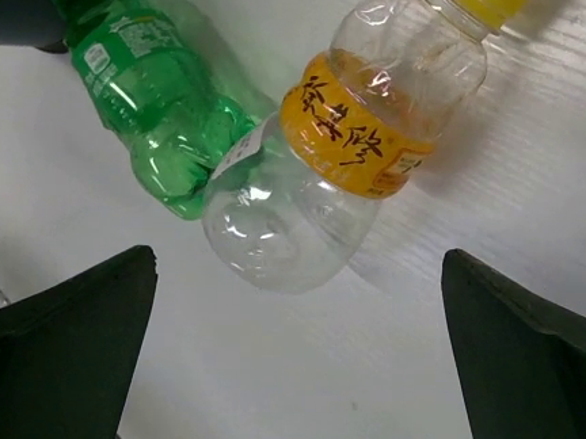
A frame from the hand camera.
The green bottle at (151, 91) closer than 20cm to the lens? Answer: No.
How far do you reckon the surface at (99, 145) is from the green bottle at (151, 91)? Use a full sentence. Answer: A straight line from the surface at (99, 145) to the green bottle at (151, 91) would be 15.0cm long.
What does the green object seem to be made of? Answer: It seems to be made of thin, see-through plastic.
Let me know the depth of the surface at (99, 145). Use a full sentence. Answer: In camera coordinates, the surface at (99, 145) has a depth of 37.5cm.
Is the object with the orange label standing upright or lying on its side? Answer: Lying on its side
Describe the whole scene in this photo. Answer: Two plastic bottles, one green and one clear with an orange label and a yellow cap, lie next to each other on a pale surface. Two dark gripper fingers reach in from the lower left and lower right, and part of another dark object shows at the top left.
